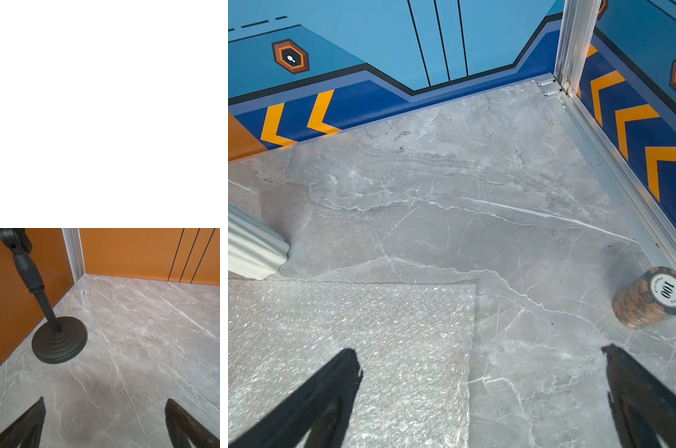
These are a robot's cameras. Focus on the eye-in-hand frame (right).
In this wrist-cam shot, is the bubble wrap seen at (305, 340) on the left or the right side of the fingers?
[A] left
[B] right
[A]
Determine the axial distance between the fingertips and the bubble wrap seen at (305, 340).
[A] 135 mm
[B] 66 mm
[A]
